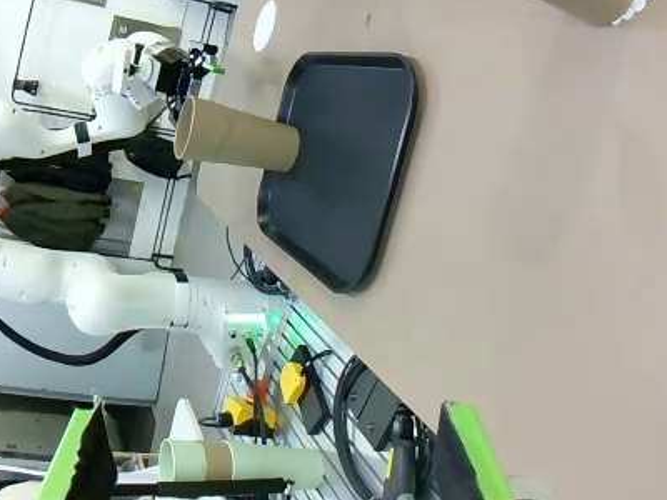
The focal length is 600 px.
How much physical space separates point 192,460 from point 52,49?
3.94 meters

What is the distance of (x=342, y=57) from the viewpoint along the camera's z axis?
2.364 ft

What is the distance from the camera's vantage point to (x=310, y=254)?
0.75 meters

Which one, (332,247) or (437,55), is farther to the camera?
(332,247)

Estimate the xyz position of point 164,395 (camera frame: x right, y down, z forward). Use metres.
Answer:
(-1.294, 1.136, 4.466)

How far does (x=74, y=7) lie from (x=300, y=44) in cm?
373.6

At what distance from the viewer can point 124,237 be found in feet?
14.63

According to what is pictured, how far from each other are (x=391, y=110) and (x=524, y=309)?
0.28 m

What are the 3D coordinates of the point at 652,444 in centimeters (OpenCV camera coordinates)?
(19.8, 11.6, 32.2)

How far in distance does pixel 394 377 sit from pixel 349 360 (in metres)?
0.33

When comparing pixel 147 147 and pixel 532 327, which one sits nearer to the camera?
pixel 532 327

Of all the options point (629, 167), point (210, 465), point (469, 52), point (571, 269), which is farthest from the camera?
point (210, 465)

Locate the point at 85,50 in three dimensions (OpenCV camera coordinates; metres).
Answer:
(-1.756, -1.455, 3.953)

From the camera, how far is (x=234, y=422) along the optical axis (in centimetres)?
106.3

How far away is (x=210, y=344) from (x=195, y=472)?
0.37 m

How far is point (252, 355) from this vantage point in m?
1.11

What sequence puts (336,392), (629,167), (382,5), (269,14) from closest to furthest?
(629,167)
(382,5)
(336,392)
(269,14)

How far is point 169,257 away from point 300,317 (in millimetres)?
3799

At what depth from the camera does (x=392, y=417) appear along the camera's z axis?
77.0cm

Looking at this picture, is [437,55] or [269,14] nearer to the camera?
[437,55]

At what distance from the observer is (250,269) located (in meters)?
1.17

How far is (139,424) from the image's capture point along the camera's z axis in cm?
476.3

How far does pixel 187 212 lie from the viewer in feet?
14.99
